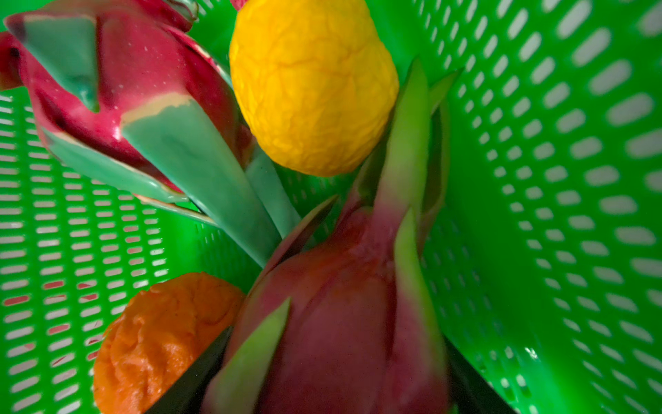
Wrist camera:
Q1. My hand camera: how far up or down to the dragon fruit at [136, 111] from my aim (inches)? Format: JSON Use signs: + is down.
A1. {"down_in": -3.0}

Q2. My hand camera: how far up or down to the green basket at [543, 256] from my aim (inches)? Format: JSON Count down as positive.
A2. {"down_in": -1.2}

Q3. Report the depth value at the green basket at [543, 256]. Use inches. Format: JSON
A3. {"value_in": 3.4}

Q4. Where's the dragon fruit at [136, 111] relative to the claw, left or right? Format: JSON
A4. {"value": "left"}

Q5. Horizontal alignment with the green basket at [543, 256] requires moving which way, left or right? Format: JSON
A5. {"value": "right"}

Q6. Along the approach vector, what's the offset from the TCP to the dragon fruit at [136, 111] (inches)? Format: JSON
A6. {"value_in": 1.4}

